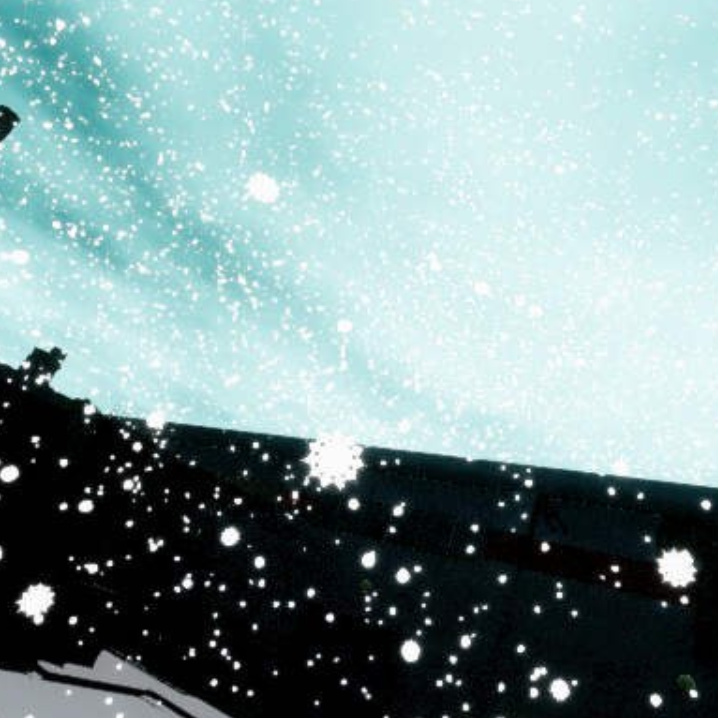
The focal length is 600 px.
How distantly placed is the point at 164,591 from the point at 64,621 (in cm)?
796

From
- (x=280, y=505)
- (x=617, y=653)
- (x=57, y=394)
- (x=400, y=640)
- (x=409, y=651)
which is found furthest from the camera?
(x=57, y=394)

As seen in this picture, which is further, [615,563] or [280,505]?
[280,505]

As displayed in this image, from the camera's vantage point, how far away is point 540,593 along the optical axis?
18617mm

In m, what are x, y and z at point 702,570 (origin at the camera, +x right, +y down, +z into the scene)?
(9.76, 6.09, 15.96)

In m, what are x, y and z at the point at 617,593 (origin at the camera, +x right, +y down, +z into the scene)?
(7.77, 7.05, 17.15)

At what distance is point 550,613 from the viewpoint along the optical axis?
1811 cm

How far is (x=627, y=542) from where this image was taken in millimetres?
17684

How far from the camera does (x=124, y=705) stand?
21.2 metres

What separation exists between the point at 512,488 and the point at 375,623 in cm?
683

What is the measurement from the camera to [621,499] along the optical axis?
18.3 meters

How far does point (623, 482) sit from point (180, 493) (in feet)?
76.5

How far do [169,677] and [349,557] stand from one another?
31.0 feet

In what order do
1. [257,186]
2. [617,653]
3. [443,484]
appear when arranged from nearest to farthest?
[257,186] → [617,653] → [443,484]

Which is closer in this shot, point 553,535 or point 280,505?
point 553,535

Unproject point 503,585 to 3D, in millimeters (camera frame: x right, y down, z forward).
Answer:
(4839, 7466, 19307)

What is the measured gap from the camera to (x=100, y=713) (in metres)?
19.4

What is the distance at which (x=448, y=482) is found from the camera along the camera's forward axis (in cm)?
2307

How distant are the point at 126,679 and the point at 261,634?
15.8 feet

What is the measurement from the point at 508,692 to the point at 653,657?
14.5 feet

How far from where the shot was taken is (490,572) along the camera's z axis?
19832 millimetres

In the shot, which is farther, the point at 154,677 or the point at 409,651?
the point at 154,677

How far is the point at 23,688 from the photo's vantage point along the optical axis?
63.0 ft
